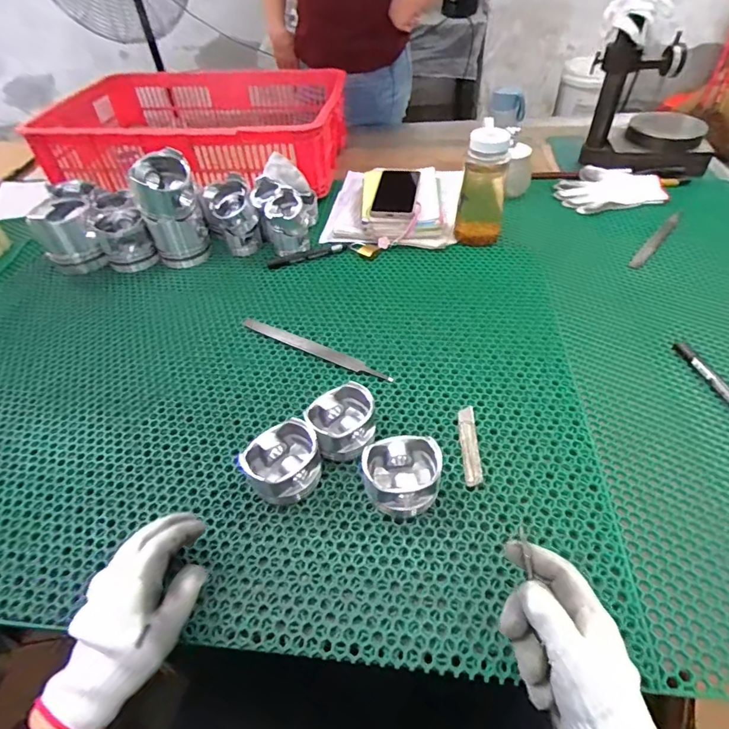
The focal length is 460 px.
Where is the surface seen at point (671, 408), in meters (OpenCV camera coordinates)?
(0.363, 0.052, 0.539)

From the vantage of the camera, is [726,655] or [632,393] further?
[632,393]

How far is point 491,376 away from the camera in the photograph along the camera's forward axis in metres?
0.577

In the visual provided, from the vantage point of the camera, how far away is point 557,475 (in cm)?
47.3

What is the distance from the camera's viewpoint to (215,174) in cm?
86.7

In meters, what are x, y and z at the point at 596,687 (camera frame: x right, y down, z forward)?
(0.149, 0.207, 0.293)

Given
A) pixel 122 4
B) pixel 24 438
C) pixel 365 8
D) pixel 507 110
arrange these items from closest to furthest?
1. pixel 24 438
2. pixel 507 110
3. pixel 365 8
4. pixel 122 4

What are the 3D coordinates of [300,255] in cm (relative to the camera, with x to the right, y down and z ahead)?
(-11.1, -18.7, 78.6)

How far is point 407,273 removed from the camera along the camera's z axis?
74.3 cm

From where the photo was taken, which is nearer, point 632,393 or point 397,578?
point 397,578

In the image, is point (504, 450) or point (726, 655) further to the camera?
point (504, 450)

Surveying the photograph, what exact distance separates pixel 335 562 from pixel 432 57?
213.1cm

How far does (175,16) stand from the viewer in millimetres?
1570

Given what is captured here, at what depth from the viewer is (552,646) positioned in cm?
30.7

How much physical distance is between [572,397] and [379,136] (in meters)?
0.949

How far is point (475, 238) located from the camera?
786mm

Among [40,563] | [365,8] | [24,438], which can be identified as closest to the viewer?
[40,563]

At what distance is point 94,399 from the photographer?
1.932 feet

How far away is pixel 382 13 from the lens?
1064 millimetres

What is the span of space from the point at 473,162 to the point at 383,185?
0.200 m

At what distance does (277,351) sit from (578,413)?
1.270 feet

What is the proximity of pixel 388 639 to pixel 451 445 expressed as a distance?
0.202m

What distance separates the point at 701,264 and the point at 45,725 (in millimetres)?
962
